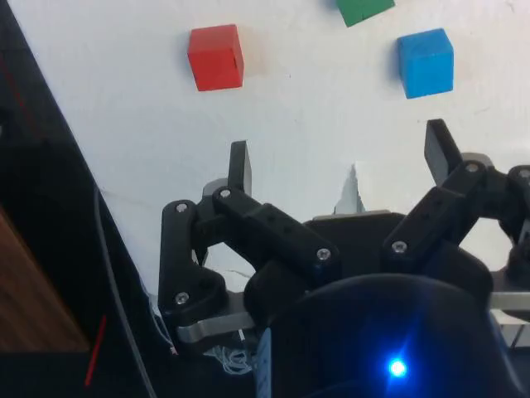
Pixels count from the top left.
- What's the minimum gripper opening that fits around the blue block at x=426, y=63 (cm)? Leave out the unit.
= 5.8
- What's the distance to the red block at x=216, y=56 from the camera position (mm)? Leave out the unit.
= 530
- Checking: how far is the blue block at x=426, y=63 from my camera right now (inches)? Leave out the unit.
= 20.8
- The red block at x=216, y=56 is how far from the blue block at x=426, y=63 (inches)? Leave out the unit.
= 8.6
